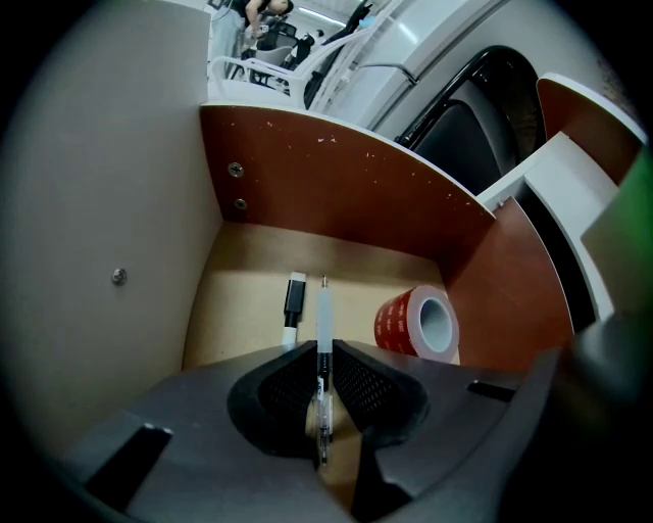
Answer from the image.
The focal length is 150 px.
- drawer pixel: column 246, row 295
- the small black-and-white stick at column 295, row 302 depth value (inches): 5.0
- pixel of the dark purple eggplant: not in the image
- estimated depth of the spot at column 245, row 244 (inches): 5.6
